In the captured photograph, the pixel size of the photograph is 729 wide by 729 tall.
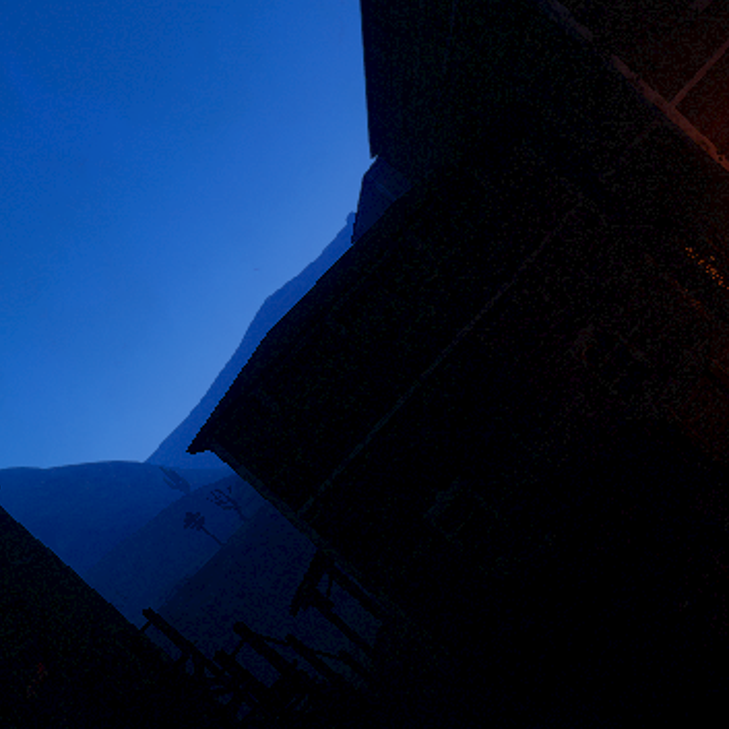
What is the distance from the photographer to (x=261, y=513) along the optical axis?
46.0 m

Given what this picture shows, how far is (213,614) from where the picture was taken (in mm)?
35719

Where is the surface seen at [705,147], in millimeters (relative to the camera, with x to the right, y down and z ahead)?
(5100, -3254, 9167)

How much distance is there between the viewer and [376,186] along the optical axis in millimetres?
32154

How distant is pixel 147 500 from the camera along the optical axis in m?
84.5

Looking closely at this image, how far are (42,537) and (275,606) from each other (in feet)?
172

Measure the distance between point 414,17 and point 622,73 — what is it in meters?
5.18

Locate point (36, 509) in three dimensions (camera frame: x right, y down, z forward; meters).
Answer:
(-37.42, 16.70, 84.32)

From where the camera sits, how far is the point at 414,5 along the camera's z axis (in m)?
12.5

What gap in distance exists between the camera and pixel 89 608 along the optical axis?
17.2 meters

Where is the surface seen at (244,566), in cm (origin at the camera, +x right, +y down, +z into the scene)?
(-651, 1143, 3930)

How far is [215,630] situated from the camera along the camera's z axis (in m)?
34.5

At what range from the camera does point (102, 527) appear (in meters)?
77.3

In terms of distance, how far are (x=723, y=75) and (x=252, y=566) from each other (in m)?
35.5

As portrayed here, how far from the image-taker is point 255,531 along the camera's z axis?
4359cm
